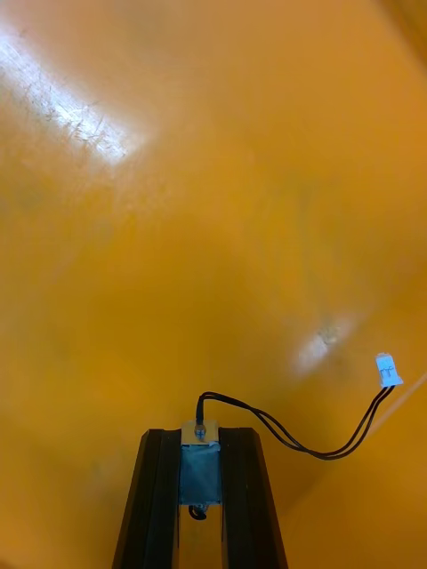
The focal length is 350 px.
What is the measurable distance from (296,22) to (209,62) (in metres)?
0.036

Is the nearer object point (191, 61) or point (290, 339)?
point (191, 61)

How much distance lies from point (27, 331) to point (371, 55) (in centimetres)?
16.9

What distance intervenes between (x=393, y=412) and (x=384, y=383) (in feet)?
0.051

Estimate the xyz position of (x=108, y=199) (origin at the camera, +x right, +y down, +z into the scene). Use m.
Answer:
(-0.036, -0.028, 0.129)

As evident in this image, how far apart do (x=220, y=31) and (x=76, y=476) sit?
185 mm

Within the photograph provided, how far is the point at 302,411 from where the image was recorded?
156 millimetres

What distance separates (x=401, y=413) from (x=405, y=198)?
0.320 feet

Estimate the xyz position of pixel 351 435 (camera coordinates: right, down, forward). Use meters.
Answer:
(0.068, 0.074, 0.161)

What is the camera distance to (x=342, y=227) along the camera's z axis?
14.3 centimetres

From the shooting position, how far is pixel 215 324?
143 mm

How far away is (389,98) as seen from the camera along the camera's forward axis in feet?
0.445

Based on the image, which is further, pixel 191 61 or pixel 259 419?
pixel 259 419

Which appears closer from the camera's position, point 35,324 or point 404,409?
point 35,324

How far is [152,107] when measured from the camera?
4.93 inches

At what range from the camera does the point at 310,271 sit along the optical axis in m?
0.144

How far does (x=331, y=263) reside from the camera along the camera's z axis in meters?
0.145

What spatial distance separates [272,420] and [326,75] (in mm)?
143

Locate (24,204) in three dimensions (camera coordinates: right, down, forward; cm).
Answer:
(-6.5, -2.6, 12.5)

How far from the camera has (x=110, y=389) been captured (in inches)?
5.61

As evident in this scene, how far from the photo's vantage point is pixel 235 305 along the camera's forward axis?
0.143 metres
